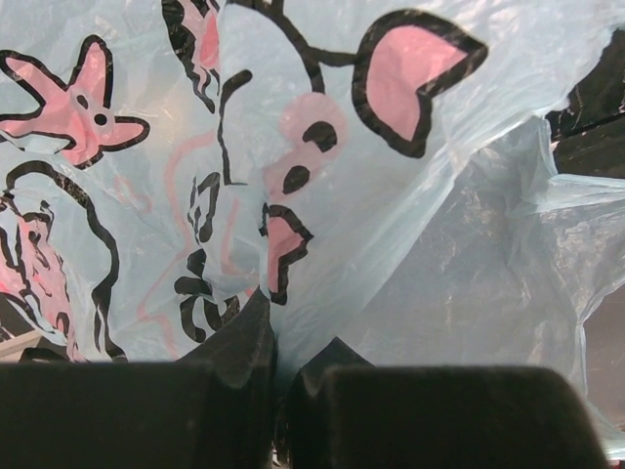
How far is the point at (14, 319) from where the picture was taken? Use inches. 14.1 inches
Depth-wise, the point at (153, 426) or the point at (622, 129): which comes first? the point at (153, 426)
Distance of the point at (550, 127) from the lens? Use inches. 12.8 inches
Which one is closer to the lens, the point at (453, 392) or the point at (569, 131), in this image? the point at (453, 392)
Camera distance of the point at (381, 377)? Use inches. 1.3 inches
Length of the straight line joining the point at (14, 319) and the point at (453, 392)? Use inches. 17.1 inches
